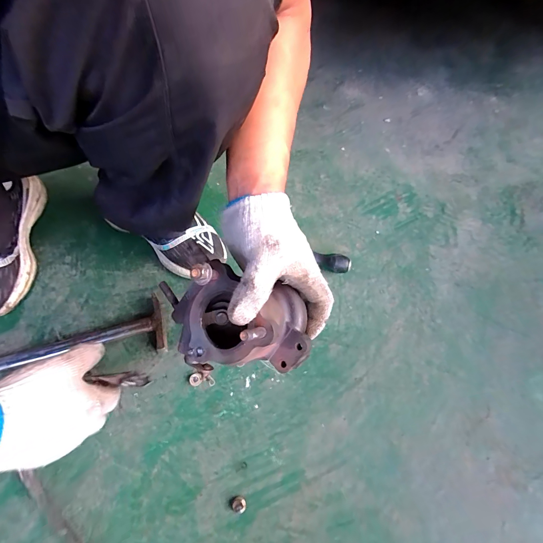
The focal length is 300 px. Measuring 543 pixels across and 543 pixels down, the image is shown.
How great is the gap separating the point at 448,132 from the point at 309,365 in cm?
74.9

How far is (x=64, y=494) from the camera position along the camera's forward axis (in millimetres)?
380

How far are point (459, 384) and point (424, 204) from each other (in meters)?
0.382

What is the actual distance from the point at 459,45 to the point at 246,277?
118.3cm

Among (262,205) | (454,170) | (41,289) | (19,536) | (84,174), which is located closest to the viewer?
(262,205)

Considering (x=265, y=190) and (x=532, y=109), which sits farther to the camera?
(x=532, y=109)

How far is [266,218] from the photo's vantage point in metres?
0.286

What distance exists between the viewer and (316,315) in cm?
33.2

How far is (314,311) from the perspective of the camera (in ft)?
1.093

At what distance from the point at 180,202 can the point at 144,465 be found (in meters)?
0.347

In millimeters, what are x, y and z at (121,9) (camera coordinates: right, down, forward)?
(-74, -130, 150)

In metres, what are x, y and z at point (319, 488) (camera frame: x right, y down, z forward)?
(0.063, 0.285, 0.398)

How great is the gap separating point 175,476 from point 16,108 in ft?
1.400

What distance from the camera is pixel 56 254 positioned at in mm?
555

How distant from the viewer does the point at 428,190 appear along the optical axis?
0.686 meters

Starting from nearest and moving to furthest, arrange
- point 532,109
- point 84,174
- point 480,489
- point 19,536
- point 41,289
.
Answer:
point 19,536, point 480,489, point 41,289, point 84,174, point 532,109

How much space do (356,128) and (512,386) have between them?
654 millimetres

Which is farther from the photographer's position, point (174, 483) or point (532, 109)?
point (532, 109)

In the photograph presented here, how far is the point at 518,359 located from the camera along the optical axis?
0.499 m

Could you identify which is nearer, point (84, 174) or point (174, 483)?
point (174, 483)

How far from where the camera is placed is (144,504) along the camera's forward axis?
379 mm

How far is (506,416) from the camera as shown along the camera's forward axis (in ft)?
1.482

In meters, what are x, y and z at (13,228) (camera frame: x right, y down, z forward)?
(-0.421, -0.070, 0.495)
